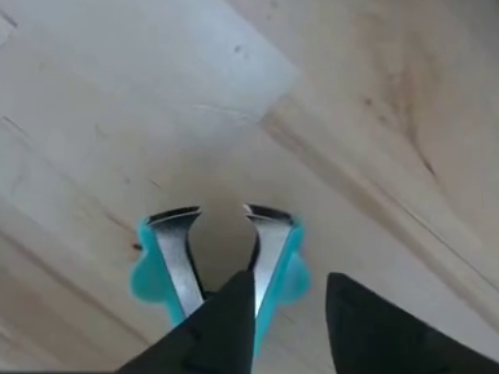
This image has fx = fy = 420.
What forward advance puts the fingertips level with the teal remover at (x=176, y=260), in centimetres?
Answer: 0.8
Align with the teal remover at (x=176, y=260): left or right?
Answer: left
